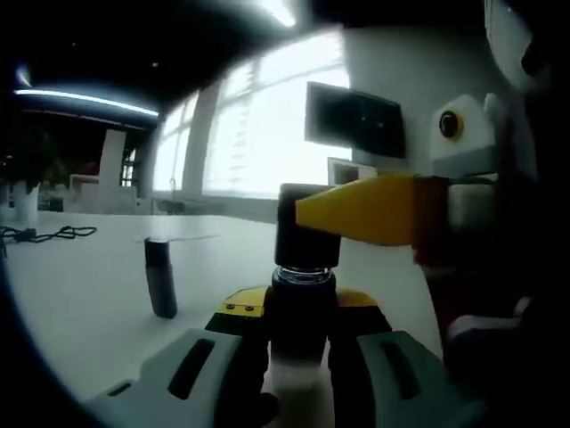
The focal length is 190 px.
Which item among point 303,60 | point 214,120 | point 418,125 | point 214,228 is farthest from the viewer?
point 214,120

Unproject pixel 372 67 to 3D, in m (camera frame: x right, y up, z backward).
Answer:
(0.616, 1.087, -1.046)

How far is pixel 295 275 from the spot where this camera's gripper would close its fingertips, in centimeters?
3.6

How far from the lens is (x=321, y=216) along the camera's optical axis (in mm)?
71

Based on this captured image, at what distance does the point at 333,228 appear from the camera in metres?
0.068

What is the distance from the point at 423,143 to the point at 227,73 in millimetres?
2435

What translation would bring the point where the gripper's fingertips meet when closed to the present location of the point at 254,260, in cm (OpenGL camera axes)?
(-7.7, -5.6, -25.7)

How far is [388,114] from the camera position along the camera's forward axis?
93.1cm

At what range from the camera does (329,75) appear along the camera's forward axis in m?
1.245

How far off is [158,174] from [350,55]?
11.865 feet

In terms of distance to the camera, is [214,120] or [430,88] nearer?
[430,88]

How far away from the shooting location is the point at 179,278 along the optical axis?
0.241 metres

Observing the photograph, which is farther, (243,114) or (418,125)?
(243,114)

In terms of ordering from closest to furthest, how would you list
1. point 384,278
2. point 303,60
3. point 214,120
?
point 384,278, point 303,60, point 214,120

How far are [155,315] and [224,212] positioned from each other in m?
1.815

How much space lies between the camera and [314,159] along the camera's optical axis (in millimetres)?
1339

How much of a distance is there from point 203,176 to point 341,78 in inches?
71.75

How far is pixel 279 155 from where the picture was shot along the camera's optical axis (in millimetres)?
1503

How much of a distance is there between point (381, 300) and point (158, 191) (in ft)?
12.761

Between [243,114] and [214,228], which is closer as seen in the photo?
[214,228]

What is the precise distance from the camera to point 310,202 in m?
0.075

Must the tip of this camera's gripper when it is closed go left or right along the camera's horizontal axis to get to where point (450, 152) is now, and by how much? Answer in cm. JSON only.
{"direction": "right", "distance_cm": 13.4}

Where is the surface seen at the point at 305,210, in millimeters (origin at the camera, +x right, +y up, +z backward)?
(6, 0, -76)

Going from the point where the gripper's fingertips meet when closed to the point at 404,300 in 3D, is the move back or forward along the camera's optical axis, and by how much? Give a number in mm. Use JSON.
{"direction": "forward", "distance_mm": 93}

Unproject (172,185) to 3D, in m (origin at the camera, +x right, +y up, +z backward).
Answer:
(-1.934, 0.398, -2.603)

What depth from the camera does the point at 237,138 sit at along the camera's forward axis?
69.86 inches
